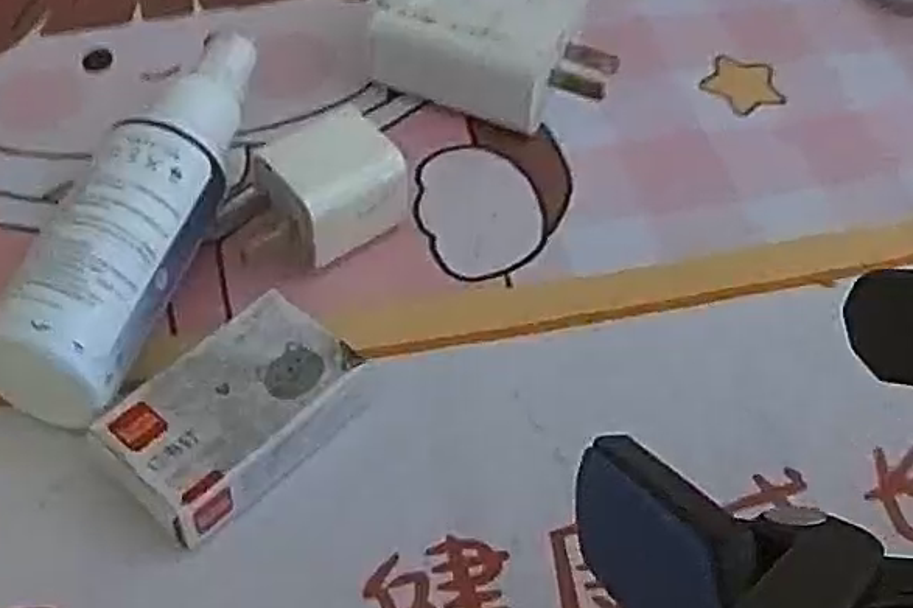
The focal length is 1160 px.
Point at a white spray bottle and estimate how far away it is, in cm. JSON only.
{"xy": [115, 227], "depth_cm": 25.4}
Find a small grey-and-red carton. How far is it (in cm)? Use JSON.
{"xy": [232, 414], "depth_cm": 23.7}
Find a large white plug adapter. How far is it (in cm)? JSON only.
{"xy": [481, 33], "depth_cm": 30.4}
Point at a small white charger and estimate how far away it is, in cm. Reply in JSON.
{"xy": [333, 188], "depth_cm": 27.0}
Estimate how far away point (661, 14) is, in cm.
34.8
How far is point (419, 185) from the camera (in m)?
0.302
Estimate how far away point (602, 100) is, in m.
0.322
